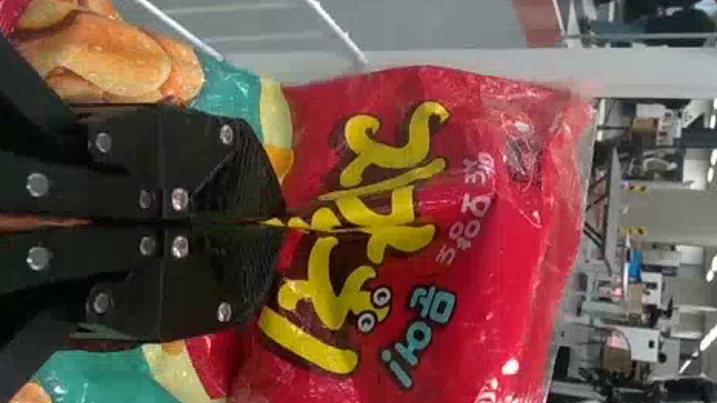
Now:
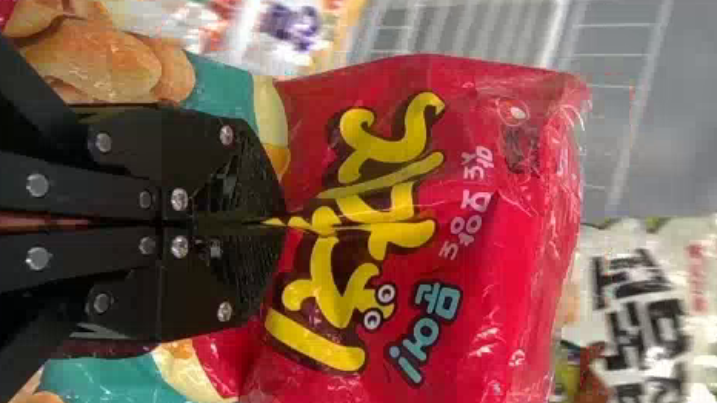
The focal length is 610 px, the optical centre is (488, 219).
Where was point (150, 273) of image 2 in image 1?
on the gripper
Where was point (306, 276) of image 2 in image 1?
moved
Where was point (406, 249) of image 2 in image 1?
moved
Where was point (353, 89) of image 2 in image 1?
moved
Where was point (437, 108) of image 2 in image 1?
moved
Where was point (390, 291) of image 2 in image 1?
moved
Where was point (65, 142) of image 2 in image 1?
on the gripper
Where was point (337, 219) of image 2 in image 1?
moved
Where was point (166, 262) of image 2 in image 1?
on the gripper
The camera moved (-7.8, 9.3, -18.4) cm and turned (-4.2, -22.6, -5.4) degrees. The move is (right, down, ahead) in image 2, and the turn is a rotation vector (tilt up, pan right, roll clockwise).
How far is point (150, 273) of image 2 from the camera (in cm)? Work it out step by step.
Match in image 1: it moves with the camera, so can't triangulate
Depth ≈ 12.3 cm
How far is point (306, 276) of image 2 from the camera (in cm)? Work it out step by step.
Match in image 1: it moved, so can't triangulate
Depth ≈ 19.0 cm
